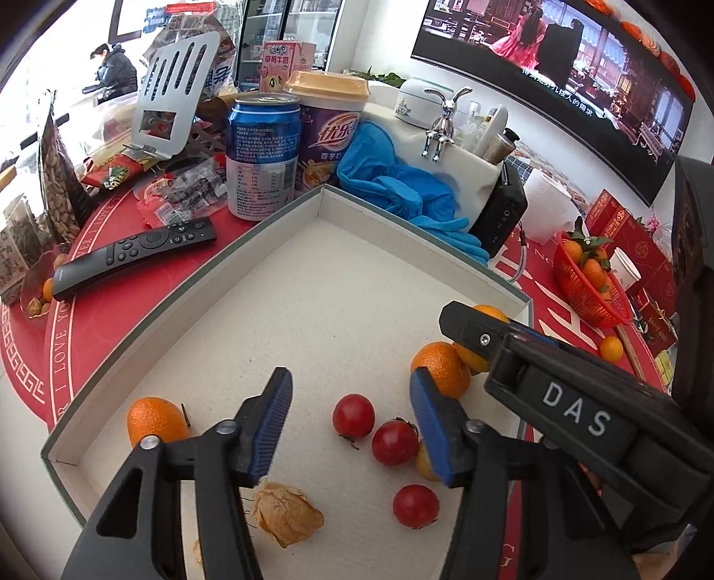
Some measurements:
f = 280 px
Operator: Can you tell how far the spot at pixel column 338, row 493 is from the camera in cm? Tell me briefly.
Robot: Approximately 11.4 cm.
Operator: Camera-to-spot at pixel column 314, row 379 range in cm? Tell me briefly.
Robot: 15.2 cm.
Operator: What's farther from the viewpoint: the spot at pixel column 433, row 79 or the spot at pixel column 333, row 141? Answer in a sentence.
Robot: That's the spot at pixel column 433, row 79.
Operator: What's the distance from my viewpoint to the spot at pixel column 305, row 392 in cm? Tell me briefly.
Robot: Close to 14.6 cm.
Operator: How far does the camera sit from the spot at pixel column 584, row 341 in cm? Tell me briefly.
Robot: About 23.9 cm from the camera.
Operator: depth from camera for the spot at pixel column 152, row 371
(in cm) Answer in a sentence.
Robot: The camera is 12.9 cm from the spot at pixel column 152, row 371.
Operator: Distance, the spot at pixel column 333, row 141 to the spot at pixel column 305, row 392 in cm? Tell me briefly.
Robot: ~21.2 cm
